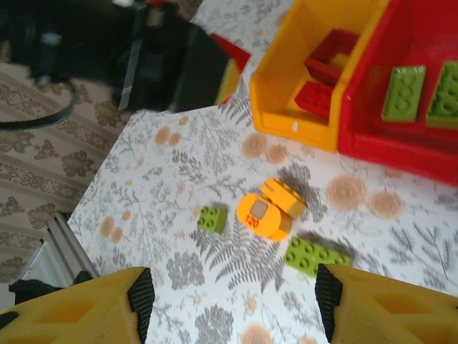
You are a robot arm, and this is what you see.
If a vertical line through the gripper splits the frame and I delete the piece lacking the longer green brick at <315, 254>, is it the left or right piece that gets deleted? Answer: left
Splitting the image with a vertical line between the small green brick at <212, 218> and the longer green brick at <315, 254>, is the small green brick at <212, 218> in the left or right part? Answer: left
